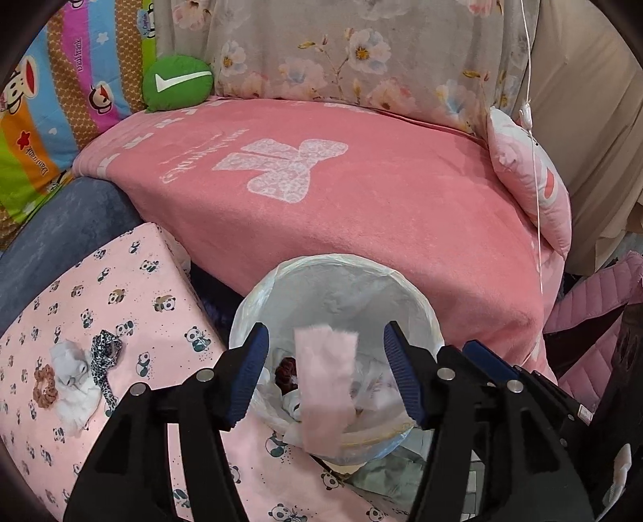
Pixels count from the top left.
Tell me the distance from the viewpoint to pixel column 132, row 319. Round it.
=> ~25 cm.
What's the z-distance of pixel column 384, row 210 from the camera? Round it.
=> ~38 cm.
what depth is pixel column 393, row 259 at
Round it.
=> ~33 cm.
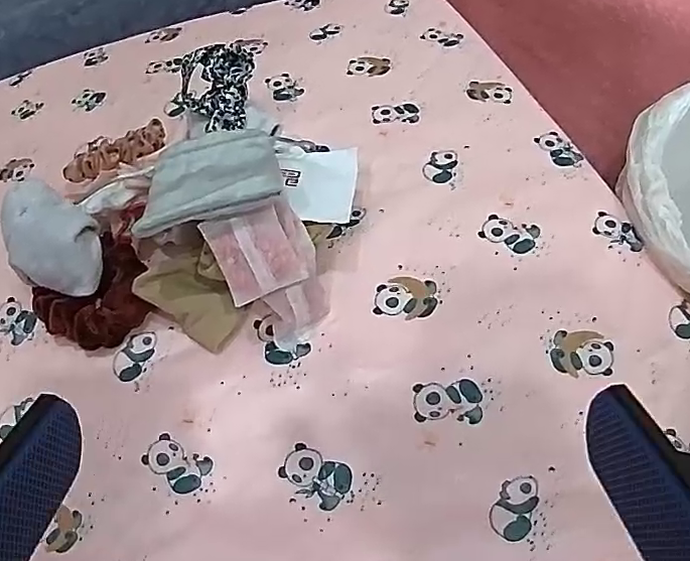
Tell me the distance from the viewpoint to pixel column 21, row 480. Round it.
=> ~9 cm.
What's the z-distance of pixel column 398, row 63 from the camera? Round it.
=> ~47 cm.
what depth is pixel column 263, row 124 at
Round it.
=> ~37 cm.
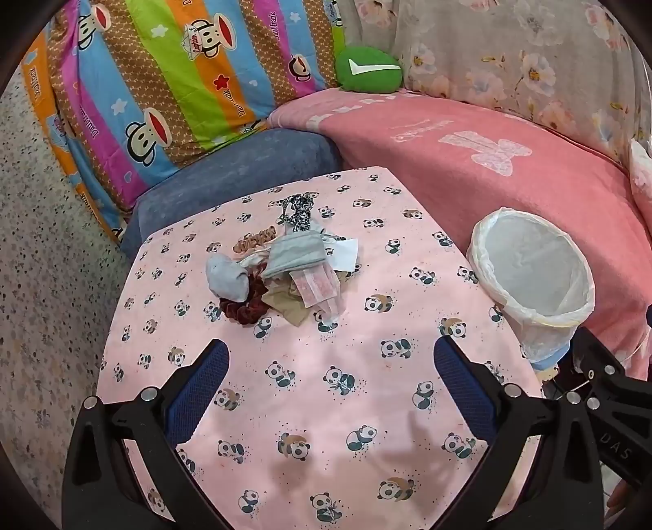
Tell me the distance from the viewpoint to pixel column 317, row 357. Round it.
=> ~28 cm.
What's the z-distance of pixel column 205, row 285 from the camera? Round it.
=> ~38 cm.
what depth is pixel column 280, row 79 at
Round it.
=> ~86 cm.
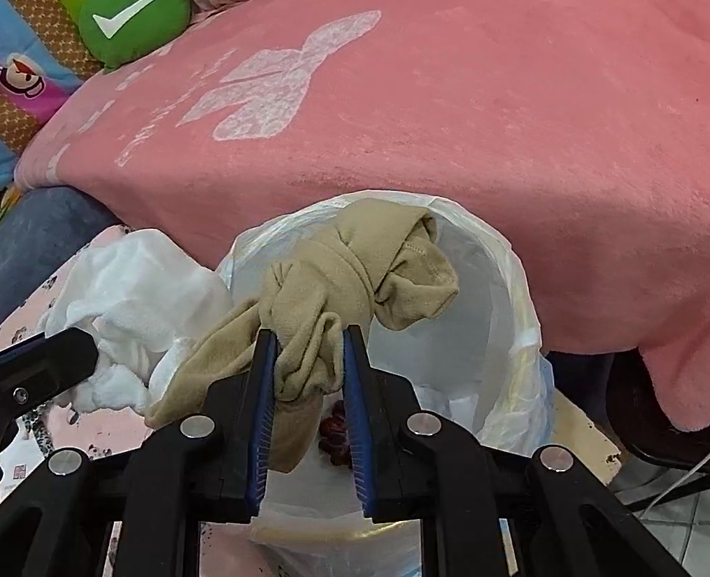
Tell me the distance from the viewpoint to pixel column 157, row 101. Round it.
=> ~62 cm.
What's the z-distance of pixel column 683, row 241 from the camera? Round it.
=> ~21 cm.
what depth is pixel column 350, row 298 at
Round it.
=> ~12 cm.
